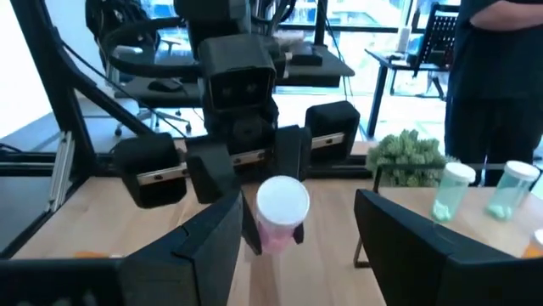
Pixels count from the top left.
[request] Which way, and how far, should the hand shift sideways to be centered on the white cap @ (x=282, y=195)? [inches]
[reply] left 0.3 in
[request] How far should I advance the hand so its fingertips are level with the white cap @ (x=282, y=195)?
[a] 1.5 in
[b] 4.0 in
[c] 2.5 in
[reply] a
